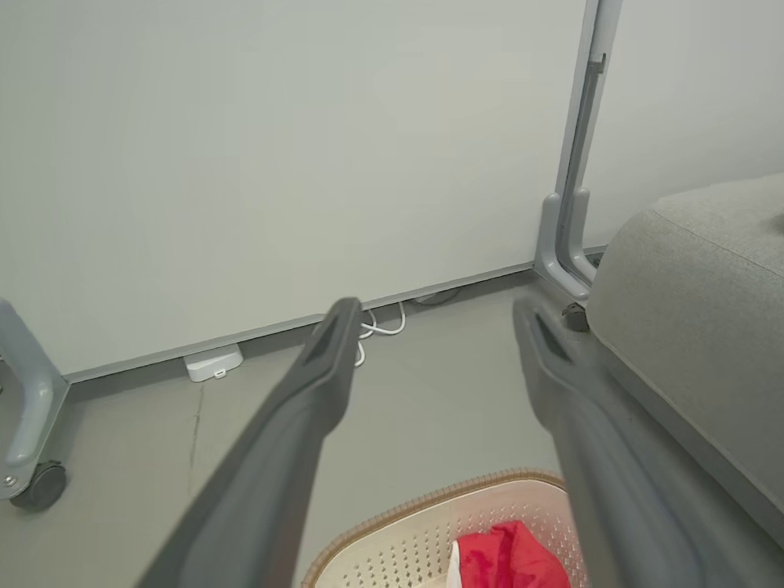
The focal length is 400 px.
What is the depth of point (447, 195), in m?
0.738
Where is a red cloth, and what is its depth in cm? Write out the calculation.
Location: (505, 560)
Endpoints: (460, 554), (552, 554)
Span in the image = 552 - 460 = 92 px
Real span ≈ 9.2 cm
Distance from the camera = focal length * real span / span in the image = 400 * 9.2 / 92 = 40.0 cm
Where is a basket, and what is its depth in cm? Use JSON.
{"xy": [389, 554], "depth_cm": 39.7}
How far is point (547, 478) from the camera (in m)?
0.409
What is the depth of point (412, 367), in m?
0.752
